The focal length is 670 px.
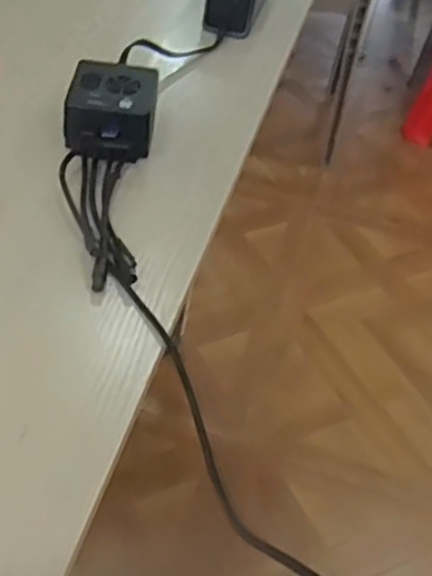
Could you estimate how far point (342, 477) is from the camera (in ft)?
4.097

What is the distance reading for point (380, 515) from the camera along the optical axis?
1222 mm

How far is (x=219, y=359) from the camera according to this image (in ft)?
4.755

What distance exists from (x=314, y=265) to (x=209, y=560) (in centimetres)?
79.5

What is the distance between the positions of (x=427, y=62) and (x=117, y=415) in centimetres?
222.3

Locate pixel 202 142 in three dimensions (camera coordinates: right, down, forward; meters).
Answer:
(-0.014, -0.129, 0.630)

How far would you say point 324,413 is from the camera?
4.347ft

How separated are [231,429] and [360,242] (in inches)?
24.81

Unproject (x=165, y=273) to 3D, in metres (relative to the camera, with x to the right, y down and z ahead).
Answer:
(-0.038, -0.010, 0.503)

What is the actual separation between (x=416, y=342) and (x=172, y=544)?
0.724 m

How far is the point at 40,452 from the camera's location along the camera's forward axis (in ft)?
1.264

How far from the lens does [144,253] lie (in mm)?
513

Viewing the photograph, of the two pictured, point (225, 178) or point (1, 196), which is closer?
point (1, 196)

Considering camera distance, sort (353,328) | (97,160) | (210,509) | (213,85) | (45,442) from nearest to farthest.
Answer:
(45,442), (97,160), (213,85), (210,509), (353,328)

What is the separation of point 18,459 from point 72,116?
311mm

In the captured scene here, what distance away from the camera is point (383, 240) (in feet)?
5.867

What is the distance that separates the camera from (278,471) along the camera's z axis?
47.25 inches

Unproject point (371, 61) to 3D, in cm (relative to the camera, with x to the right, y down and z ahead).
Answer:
(51.1, -75.4, 248.1)

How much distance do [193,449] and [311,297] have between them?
506 millimetres

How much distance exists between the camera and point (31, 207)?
0.535 metres

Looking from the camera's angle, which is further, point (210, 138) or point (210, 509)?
point (210, 509)

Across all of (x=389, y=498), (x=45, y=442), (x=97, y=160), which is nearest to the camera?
(x=45, y=442)

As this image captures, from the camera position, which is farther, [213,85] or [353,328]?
[353,328]
